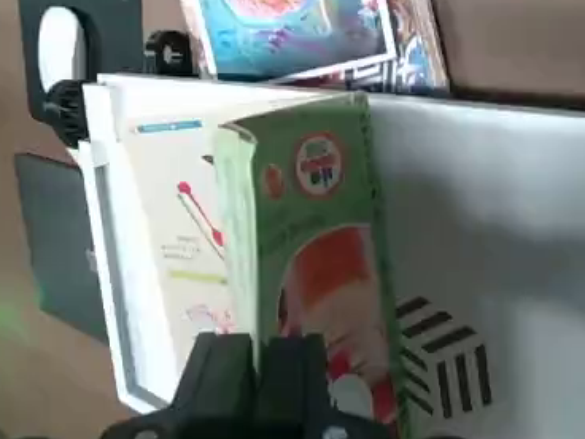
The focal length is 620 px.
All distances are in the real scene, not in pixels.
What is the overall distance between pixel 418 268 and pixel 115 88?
227 mm

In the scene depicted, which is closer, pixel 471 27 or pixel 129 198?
pixel 471 27

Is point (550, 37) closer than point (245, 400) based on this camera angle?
No

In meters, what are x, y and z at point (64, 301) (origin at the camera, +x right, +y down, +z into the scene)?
(-0.282, 0.100, 0.770)

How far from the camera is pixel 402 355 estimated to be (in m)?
0.322

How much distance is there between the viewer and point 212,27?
436 mm

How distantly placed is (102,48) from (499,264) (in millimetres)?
458

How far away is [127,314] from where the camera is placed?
466 millimetres

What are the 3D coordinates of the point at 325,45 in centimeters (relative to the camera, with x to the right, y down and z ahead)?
(2.2, -11.8, 40.9)

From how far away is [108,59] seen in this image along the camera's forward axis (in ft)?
1.926

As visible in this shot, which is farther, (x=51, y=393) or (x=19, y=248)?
(x=51, y=393)

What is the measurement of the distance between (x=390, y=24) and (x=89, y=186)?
0.769ft

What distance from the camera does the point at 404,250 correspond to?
30.0 cm

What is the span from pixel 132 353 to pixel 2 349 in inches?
22.86

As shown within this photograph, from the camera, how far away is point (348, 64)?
1.335ft

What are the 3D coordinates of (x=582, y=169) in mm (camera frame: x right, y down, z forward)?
(113, -20, 236)

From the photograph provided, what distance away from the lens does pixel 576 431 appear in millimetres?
274

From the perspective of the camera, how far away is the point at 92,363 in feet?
2.570

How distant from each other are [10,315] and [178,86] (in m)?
0.677

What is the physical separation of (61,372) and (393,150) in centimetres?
71.2

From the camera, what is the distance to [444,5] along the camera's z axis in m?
0.368

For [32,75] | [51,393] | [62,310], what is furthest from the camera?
[51,393]

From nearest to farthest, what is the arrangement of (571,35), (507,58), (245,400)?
1. (245,400)
2. (571,35)
3. (507,58)
